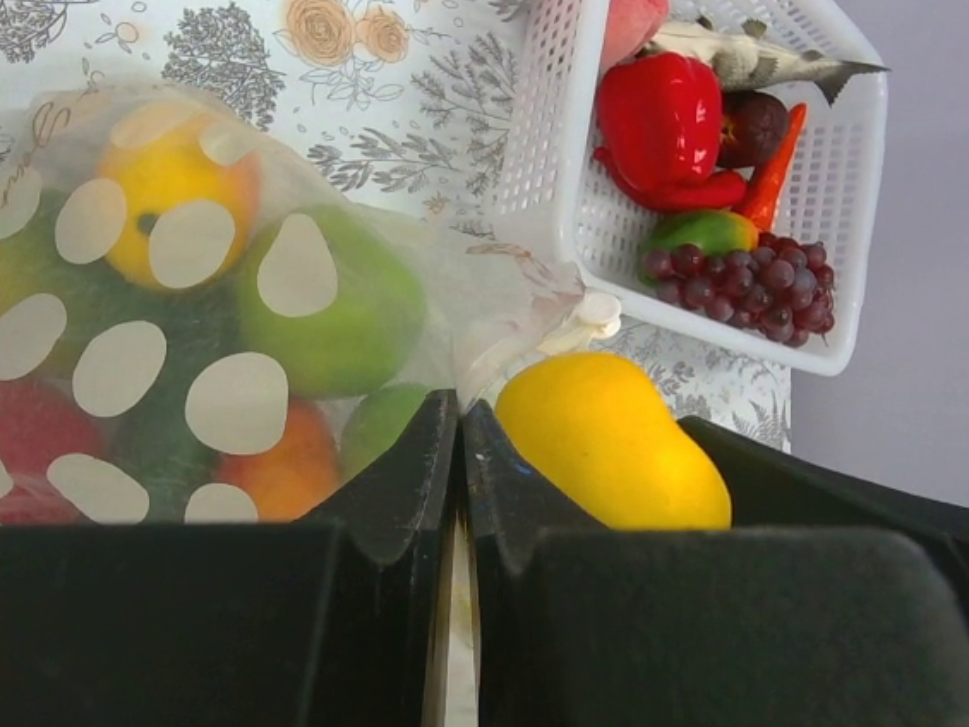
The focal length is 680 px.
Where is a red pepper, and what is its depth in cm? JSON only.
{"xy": [659, 102], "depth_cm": 43.6}
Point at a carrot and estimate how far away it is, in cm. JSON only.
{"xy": [758, 204], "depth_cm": 55.3}
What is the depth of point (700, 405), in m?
0.597
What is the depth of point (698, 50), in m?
0.477
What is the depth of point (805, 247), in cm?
51.1
